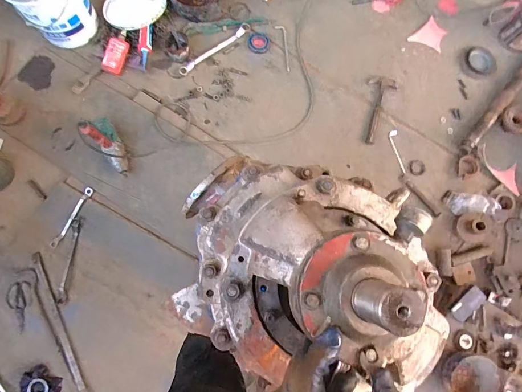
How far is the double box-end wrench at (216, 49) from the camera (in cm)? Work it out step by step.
Opposite edges: (179, 73), (249, 25)
True span across the view ≈ 38.7 cm
Span in pixels = √((249 - 179)² + (73 - 25)²) = 85 px
Focal length ≈ 330 px
Depth = focal length × true span / span in pixels = 330 × 38.7 / 85 = 150.2 cm
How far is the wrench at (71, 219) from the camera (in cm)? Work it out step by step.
Opposite edges: (91, 187), (51, 247)
True span across the view ≈ 28.0 cm
Span in pixels = √((91 - 51)² + (247 - 187)²) = 72 px
Depth = focal length × true span / span in pixels = 330 × 28.0 / 72 = 128.3 cm
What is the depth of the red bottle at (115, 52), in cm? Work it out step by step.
Opposite edges: (121, 33), (108, 73)
True span across the view ≈ 17.8 cm
Span in pixels = √((121 - 108)² + (73 - 33)²) = 42 px
Depth = focal length × true span / span in pixels = 330 × 17.8 / 42 = 139.9 cm
